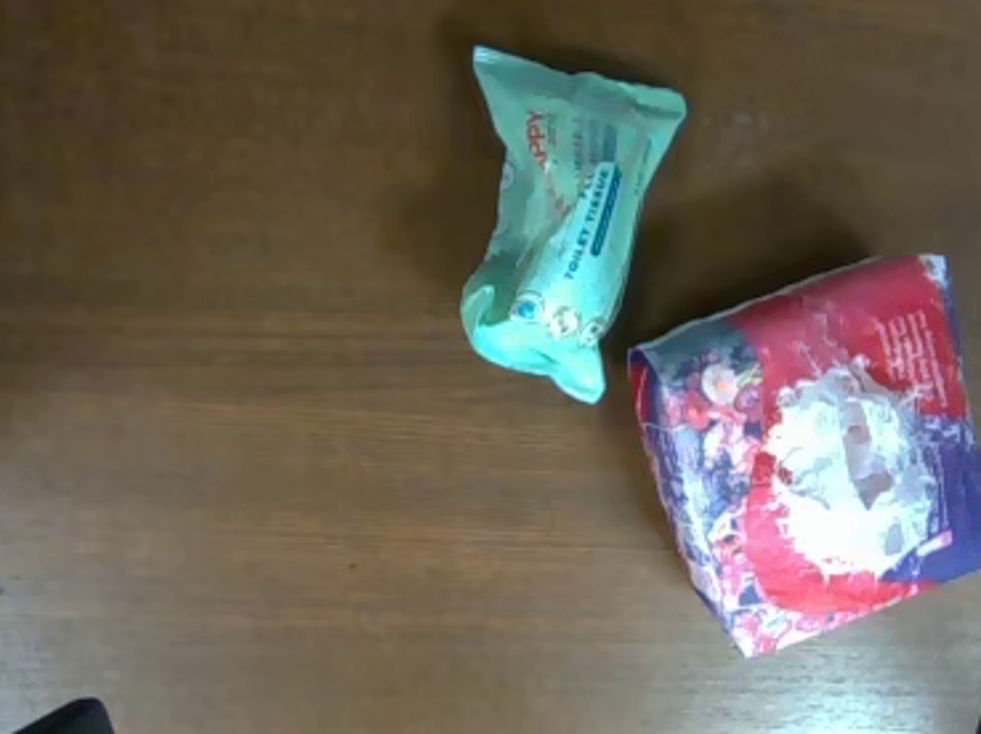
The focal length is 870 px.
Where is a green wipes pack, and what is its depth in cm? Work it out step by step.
Pixel: (583, 126)
Endpoints: (514, 368), (581, 75)
Span in pixels = √((581 − 514)² + (368 − 75)²) = 301 px
Physical span ≈ 11.2 cm
Distance = focal length × physical span / span in pixels = 870 × 11.2 / 301 = 32.4 cm
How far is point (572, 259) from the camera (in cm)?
31.2
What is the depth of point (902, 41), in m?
0.36
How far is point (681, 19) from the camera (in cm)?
34.9
